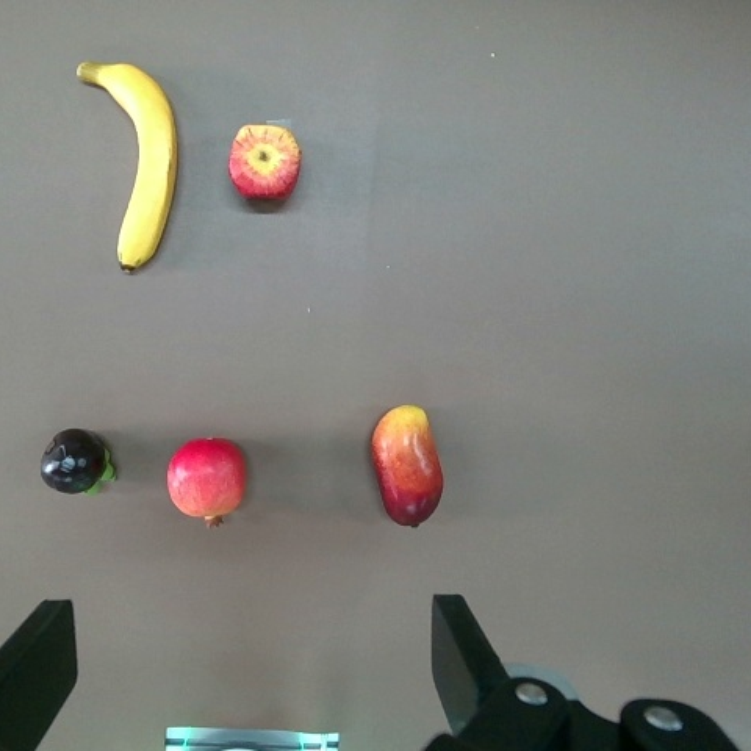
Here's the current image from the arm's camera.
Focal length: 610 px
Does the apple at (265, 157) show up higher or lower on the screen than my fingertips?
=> higher
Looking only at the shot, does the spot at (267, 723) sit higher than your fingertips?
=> no
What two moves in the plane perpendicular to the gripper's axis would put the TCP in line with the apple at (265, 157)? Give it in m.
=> 0.017 left, then 0.225 up
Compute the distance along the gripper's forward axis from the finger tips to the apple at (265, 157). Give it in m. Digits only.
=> 0.382
